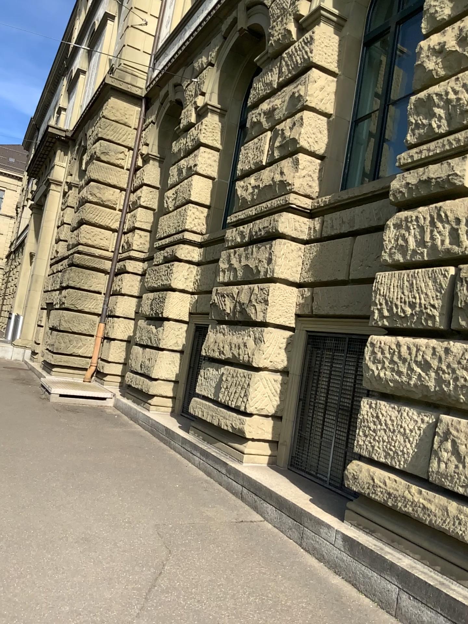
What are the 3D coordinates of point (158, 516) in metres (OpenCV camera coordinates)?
(-0.61, 1.72, 4.22)

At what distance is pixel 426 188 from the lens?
3996mm

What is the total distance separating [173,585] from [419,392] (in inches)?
81.6

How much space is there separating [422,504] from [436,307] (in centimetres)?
133

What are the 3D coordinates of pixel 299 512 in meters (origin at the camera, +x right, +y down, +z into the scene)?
(0.56, 1.75, 4.39)

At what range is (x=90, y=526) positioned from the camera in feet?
12.7

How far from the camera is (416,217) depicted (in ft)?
12.9

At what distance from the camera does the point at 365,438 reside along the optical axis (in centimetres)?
400

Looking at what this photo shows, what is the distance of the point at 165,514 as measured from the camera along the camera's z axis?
14.1 feet

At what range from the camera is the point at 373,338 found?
406cm

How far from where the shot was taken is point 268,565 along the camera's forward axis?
3.72m

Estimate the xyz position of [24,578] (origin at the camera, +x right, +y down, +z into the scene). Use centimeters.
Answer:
(-124, 162, 309)

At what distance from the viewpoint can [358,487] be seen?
3.91 metres

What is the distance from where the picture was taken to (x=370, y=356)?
13.4 feet

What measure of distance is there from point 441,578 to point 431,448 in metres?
0.77

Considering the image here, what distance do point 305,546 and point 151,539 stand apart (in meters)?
1.19
